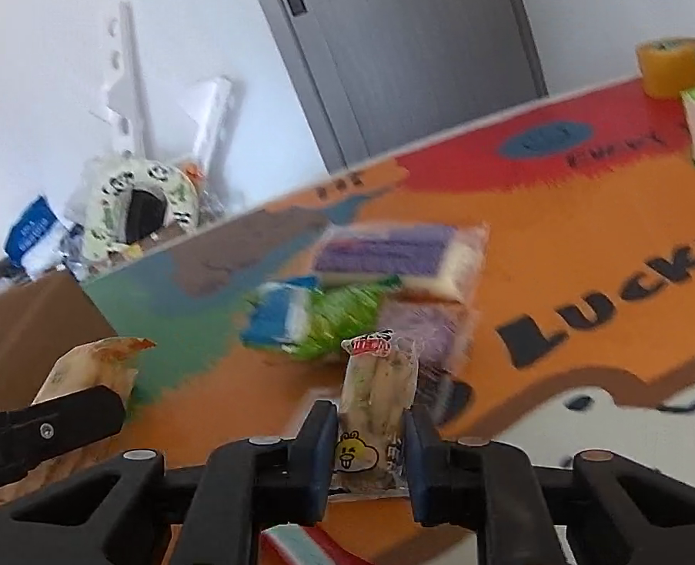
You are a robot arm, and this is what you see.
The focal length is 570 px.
Query: what is distance of point 623,309 to the camera
Measure in feet. Number only.
Result: 0.9
Query: Depth of the small snack packet at 376,410 from the viewer, in feet? Number only.
Result: 0.4
Query: Next, the distance between point 31,34 and the small snack packet at 376,410. Measure in feet. Number only.
Result: 7.1
Query: I'm checking: point 559,134 further than 4 ft from the camera?
Result: Nope.
Query: Point 382,61: more than 9 ft from the lens or not?
Result: Nope.
Query: Where along the depth axis is point 25,68, counting from the camera, in feet? Number only.
Result: 5.8
